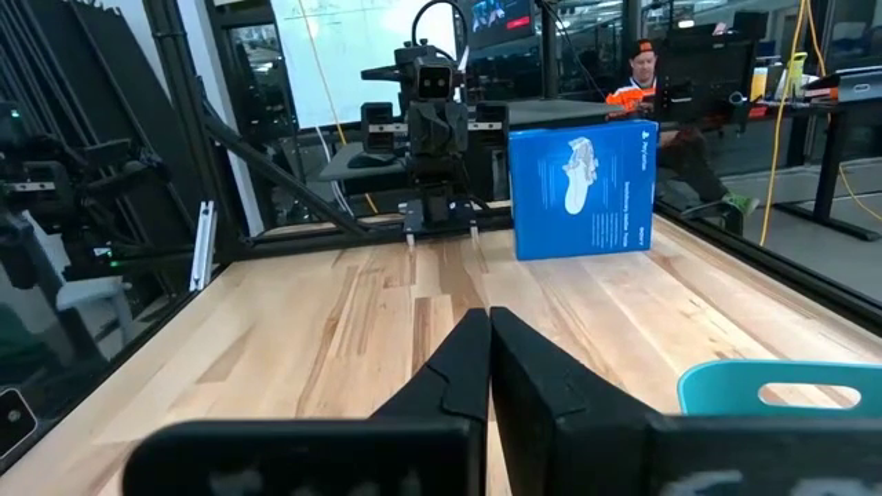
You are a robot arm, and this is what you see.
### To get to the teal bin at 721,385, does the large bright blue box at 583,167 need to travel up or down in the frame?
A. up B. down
B

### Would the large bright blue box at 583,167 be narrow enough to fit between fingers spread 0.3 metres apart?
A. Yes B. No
A

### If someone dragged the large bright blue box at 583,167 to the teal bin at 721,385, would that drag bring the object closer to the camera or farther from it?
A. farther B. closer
B

